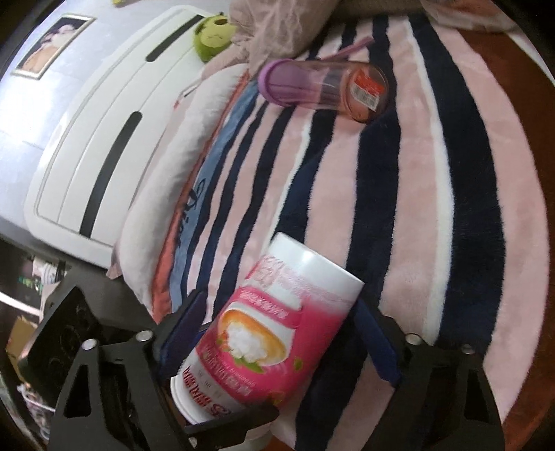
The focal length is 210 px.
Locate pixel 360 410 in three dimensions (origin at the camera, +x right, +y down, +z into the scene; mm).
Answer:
(51, 108, 91)

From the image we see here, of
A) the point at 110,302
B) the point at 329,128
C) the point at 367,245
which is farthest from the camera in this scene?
the point at 110,302

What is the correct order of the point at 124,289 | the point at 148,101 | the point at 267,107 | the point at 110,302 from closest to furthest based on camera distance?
the point at 267,107 < the point at 110,302 < the point at 124,289 < the point at 148,101

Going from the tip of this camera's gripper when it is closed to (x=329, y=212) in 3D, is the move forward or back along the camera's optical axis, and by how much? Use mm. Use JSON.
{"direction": "forward", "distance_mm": 29}

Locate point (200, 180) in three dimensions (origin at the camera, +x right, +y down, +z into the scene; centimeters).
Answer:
(-14.9, -10.7, 38.7)

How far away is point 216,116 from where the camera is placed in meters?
0.417

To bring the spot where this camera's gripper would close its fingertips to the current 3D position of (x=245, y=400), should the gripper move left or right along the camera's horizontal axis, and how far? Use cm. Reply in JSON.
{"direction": "left", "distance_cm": 1.8}

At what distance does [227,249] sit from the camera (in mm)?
246

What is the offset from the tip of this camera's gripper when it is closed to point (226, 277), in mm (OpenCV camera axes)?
(-56, 8, 98)

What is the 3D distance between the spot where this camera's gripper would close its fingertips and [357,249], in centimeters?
5.9

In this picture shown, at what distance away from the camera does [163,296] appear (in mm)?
343

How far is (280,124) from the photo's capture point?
256mm

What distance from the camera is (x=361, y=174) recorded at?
0.479ft

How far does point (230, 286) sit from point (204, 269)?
7.6 centimetres

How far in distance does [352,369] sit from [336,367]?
0.037 ft

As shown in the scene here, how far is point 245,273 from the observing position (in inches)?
7.90

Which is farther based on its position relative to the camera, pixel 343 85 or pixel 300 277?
pixel 343 85

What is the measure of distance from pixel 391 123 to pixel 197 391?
0.758 ft

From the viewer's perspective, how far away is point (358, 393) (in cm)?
9.8

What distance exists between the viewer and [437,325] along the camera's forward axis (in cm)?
8.0

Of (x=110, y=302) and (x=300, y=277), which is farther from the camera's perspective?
(x=110, y=302)

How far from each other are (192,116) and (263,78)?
27.7 centimetres

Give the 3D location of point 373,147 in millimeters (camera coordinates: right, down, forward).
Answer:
(76, -69, 144)

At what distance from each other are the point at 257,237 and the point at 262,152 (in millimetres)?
120

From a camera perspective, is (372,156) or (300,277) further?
(372,156)

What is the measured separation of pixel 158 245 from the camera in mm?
349
